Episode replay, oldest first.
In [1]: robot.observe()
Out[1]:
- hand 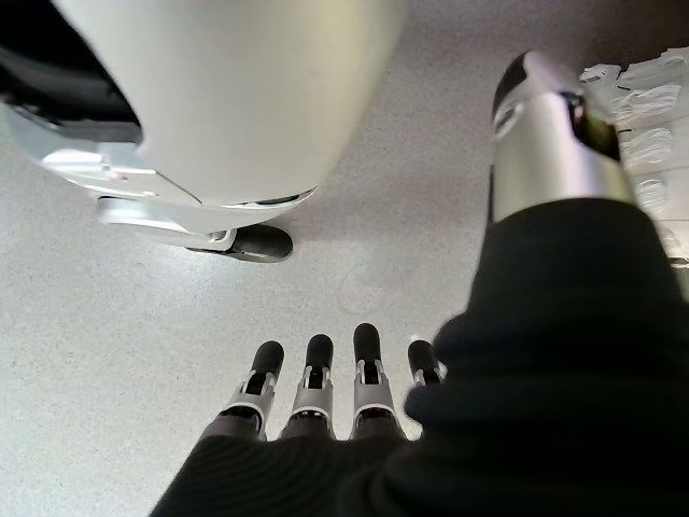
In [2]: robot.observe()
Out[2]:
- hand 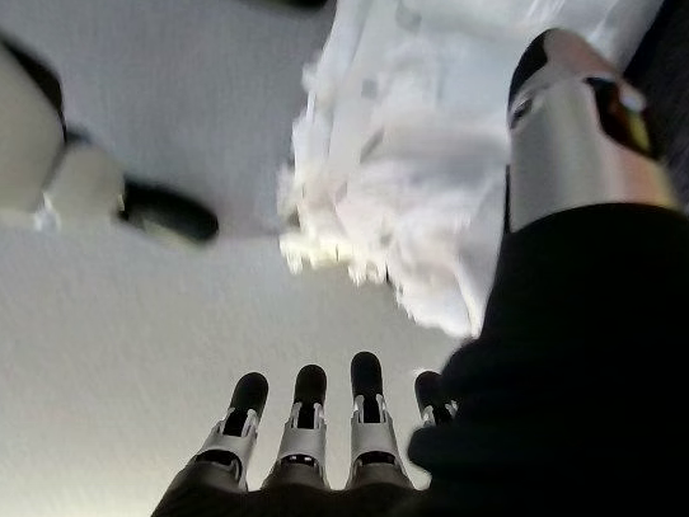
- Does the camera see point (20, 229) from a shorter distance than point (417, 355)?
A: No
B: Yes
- B
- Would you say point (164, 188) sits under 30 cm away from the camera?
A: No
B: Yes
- A
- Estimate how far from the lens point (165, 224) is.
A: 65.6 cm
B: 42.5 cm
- B
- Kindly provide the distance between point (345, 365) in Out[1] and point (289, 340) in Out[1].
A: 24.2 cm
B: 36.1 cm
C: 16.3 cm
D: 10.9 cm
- D
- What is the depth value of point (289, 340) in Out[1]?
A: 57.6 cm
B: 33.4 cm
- A
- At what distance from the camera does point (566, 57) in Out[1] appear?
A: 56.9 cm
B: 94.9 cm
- A
